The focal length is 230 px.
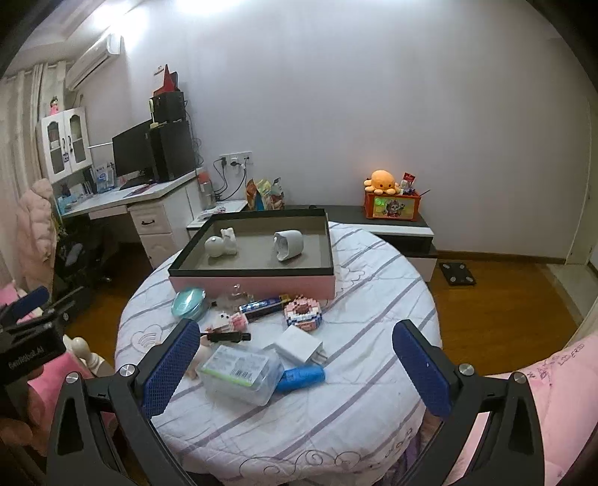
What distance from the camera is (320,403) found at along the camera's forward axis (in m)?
0.217

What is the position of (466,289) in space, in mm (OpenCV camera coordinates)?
(1208, 233, 1279)

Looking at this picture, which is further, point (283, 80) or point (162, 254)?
point (162, 254)

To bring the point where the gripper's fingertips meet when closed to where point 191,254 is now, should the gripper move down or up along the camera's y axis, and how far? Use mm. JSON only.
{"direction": "up", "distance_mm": 41}

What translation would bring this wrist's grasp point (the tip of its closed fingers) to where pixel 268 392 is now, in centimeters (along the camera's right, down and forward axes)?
(-2.8, 10.6, 8.1)

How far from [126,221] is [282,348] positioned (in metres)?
2.461

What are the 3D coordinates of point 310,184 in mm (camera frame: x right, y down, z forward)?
(107, -474, 1477)

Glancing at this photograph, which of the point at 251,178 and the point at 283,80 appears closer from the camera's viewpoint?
the point at 283,80

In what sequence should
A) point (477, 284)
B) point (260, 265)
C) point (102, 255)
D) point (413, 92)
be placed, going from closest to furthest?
1. point (260, 265)
2. point (413, 92)
3. point (477, 284)
4. point (102, 255)

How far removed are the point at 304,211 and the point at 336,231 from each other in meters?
0.091

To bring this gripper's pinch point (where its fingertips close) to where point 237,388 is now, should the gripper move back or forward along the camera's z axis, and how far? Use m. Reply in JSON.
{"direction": "forward", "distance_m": 0.076}

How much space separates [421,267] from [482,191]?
33.01 inches

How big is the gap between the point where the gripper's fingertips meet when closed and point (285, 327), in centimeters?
20.4

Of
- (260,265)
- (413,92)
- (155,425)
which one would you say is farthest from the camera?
(413,92)

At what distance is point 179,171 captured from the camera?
50.61 inches

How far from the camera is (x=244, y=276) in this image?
0.349 meters

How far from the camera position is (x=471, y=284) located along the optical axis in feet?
4.273

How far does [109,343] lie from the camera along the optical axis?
1061mm

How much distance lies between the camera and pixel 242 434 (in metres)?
0.187

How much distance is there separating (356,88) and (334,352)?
1429 millimetres

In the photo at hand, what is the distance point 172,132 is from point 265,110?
60.2 cm

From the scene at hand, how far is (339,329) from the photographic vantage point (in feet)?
1.003

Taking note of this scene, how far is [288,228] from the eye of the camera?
0.553m

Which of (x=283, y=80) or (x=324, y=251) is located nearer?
(x=324, y=251)

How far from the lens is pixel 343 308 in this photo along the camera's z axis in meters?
0.340

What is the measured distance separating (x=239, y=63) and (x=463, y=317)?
2.118 meters

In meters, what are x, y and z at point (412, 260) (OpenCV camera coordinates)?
(0.683, 0.021, 1.212)
